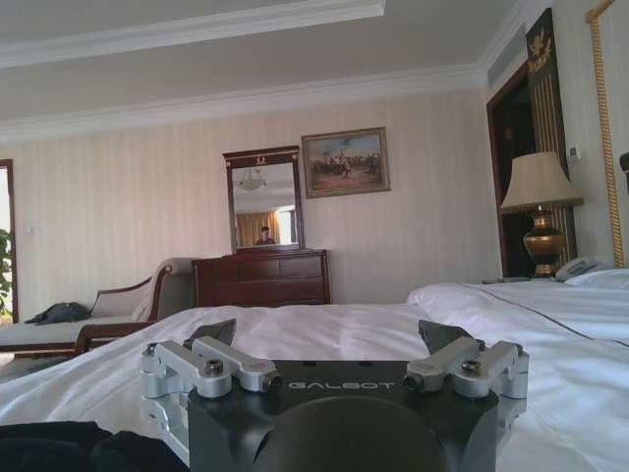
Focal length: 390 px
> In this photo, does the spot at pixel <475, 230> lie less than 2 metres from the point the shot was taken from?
No.
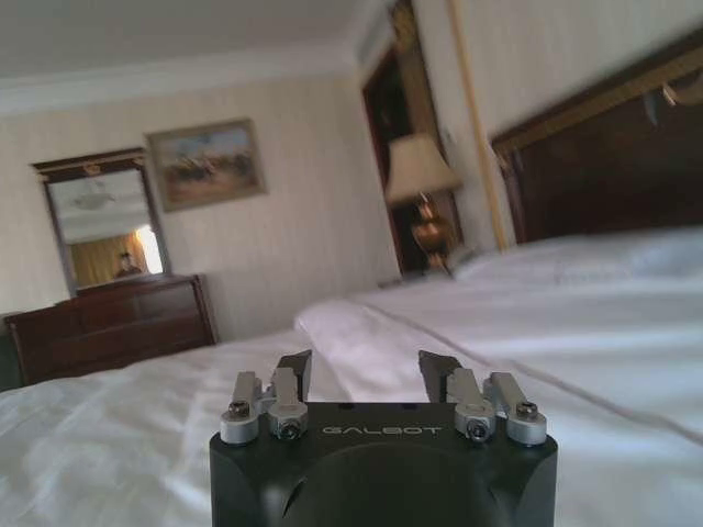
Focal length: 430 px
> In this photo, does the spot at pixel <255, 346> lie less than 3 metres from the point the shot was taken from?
Yes.
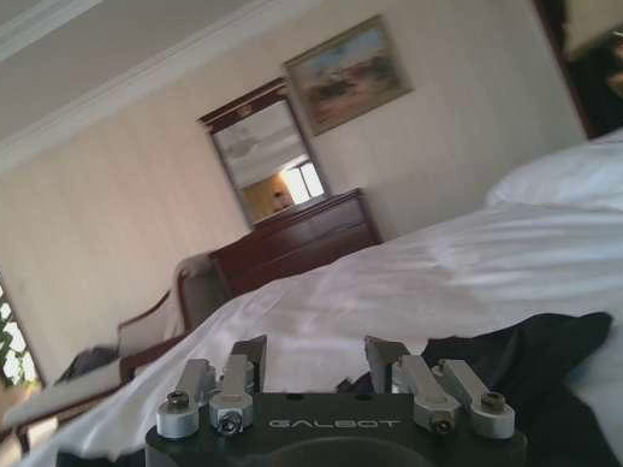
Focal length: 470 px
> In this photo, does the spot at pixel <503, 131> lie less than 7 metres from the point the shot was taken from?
Yes.
